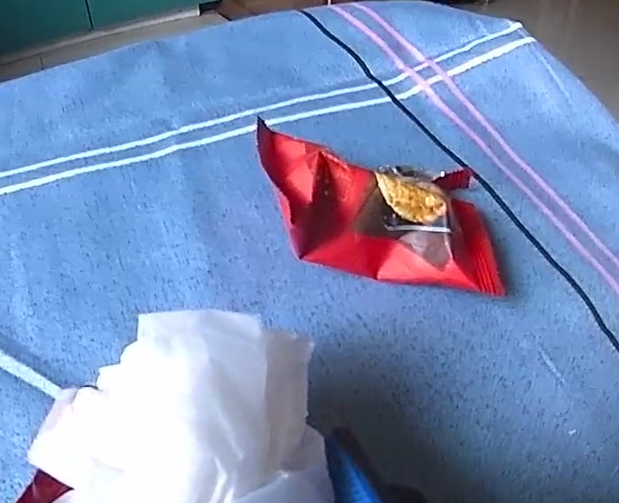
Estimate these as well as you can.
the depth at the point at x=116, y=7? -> 146.7 cm
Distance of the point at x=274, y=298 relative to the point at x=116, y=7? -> 159.3 cm
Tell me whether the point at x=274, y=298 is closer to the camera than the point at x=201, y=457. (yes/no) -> no
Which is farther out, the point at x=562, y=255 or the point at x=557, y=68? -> the point at x=557, y=68
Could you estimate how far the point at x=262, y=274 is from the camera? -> 18.6 cm
